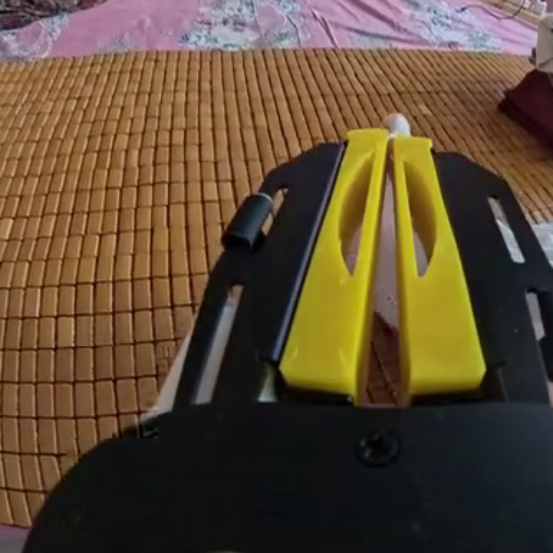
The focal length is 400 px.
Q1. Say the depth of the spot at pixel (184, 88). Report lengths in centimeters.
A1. About 84.4 centimetres

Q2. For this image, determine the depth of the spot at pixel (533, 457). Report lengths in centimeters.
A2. About 5.0 centimetres

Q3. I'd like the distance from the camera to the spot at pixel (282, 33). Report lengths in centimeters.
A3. About 100.4 centimetres

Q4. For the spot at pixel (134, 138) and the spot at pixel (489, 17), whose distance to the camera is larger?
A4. The spot at pixel (489, 17)

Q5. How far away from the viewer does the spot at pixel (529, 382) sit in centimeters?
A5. About 6.1 centimetres

